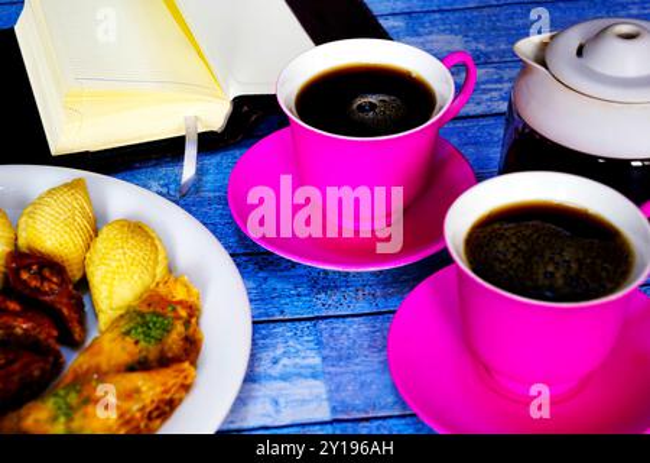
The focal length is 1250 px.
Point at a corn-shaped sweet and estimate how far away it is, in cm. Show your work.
Location: (123, 266)
Endpoints: (100, 330), (142, 223)
Size in pixels = √((142 − 100)² + (330 − 223)²) = 115 px
Real size ≈ 5.5 cm
Depth = focal length × real size ÷ size in pixels = 1250 × 5.5 ÷ 115 = 59.8 cm
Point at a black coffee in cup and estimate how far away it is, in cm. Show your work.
Location: (549, 252)
Endpoints: (465, 242), (633, 262)
Size in pixels = √((633 − 465)² + (262 − 242)²) = 169 px
Real size ≈ 7.6 cm
Depth = focal length × real size ÷ size in pixels = 1250 × 7.6 ÷ 169 = 56.2 cm
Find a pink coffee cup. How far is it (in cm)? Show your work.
Location: (371, 151)
Endpoints: (296, 156), (475, 71)
Size in pixels = √((475 − 296)² + (156 − 71)²) = 198 px
Real size ≈ 10.2 cm
Depth = focal length × real size ÷ size in pixels = 1250 × 10.2 ÷ 198 = 64.4 cm
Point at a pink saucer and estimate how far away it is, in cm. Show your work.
Location: (350, 248)
Endpoints: (228, 198), (442, 219)
Size in pixels = √((442 − 228)² + (219 − 198)²) = 215 px
Real size ≈ 11.6 cm
Depth = focal length × real size ÷ size in pixels = 1250 × 11.6 ÷ 215 = 67.4 cm
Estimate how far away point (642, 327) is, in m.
0.594
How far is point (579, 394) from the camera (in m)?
0.575
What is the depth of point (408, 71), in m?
0.678
